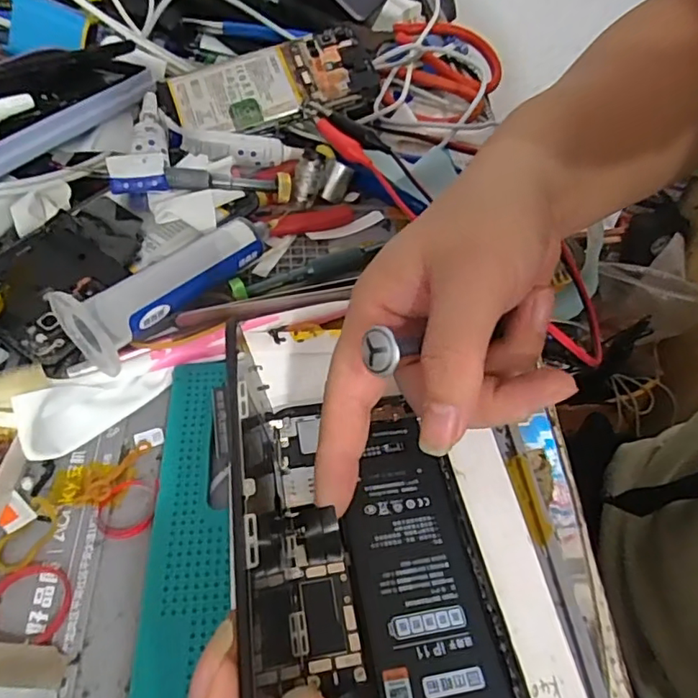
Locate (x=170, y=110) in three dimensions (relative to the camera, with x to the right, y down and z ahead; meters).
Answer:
(-0.124, -0.166, 0.385)

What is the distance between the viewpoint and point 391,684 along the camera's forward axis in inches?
7.12

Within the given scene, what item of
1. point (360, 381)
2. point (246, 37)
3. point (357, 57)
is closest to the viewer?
point (360, 381)

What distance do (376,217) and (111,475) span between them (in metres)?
0.221

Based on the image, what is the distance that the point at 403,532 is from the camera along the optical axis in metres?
0.215

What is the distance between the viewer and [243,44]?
0.471m

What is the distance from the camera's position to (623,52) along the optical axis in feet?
0.896

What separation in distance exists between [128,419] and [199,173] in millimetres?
151

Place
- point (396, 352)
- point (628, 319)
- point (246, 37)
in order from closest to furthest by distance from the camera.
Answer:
point (396, 352) < point (246, 37) < point (628, 319)

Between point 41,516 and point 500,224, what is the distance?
211 mm

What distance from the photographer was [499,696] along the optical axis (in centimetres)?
18.1

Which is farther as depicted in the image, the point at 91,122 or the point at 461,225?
the point at 91,122

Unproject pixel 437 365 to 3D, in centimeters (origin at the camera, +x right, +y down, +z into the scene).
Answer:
(3.1, 0.6, 19.3)

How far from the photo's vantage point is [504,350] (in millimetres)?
221

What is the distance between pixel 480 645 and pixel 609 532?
275mm

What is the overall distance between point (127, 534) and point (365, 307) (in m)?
0.131

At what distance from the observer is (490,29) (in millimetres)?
903

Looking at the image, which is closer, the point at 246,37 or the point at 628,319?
the point at 246,37

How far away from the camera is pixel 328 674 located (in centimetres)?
18.2

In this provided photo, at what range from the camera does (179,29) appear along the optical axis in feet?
1.538

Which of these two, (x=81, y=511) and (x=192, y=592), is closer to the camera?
(x=192, y=592)

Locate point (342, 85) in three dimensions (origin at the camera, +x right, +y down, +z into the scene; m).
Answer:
(-0.005, -0.181, 0.380)

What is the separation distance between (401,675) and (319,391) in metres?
0.122
